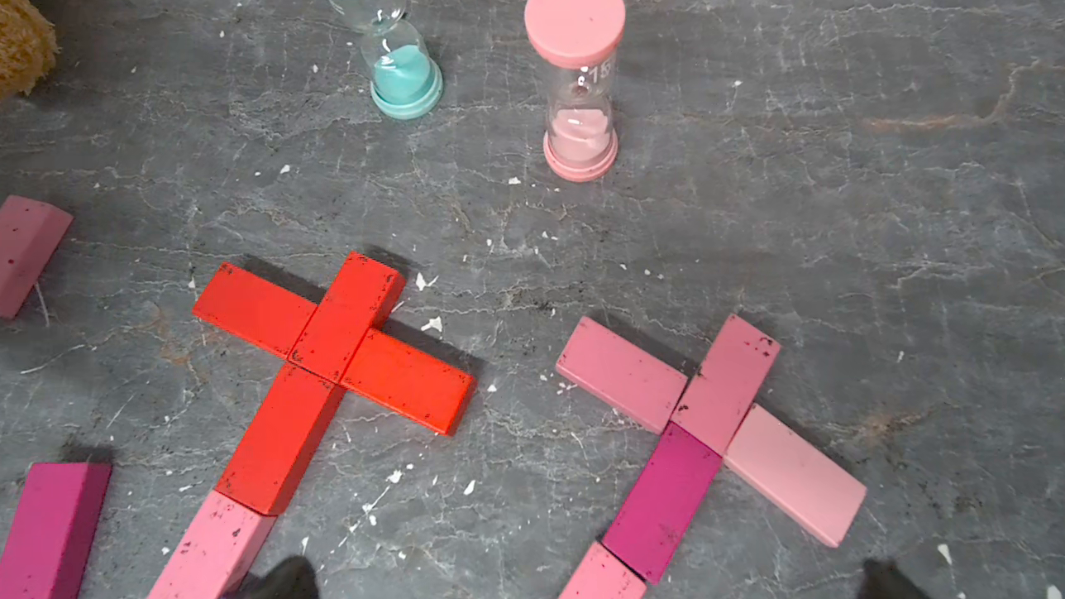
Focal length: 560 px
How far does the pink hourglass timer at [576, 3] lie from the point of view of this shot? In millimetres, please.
about 242 mm
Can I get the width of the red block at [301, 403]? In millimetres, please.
about 33 mm
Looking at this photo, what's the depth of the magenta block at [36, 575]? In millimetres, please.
about 244 mm
